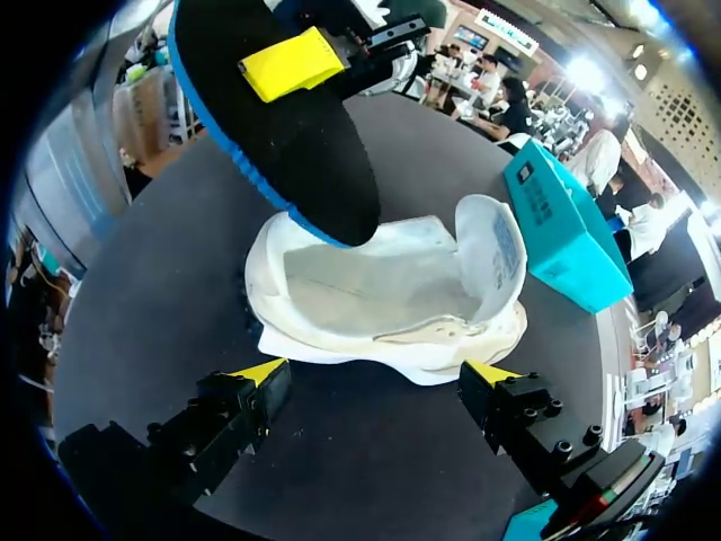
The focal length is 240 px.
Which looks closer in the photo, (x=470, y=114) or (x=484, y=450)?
(x=484, y=450)

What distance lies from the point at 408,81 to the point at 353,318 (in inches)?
50.48

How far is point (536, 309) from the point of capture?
0.33 meters

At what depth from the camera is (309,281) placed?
0.19m

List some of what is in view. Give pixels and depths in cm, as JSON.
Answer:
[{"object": "shoe", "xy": [383, 293], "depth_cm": 19.8}, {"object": "insole", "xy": [282, 124], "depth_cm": 6.8}]

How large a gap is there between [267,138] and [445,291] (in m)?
0.16

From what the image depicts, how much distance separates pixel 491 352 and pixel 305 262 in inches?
7.45

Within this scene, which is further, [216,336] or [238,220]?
[238,220]

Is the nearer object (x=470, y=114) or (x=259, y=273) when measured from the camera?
(x=259, y=273)

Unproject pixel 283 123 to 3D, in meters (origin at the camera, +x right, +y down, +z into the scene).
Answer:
(-0.034, -0.056, 0.069)

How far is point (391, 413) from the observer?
198 millimetres

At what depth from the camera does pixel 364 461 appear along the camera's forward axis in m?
0.17

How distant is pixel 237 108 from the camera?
0.163 feet

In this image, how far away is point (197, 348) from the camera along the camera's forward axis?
0.17m

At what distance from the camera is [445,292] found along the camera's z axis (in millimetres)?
182

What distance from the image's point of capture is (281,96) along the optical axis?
6.8cm

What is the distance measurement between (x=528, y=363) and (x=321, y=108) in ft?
1.22

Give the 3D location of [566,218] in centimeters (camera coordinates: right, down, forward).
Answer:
(32.3, -10.1, 29.9)
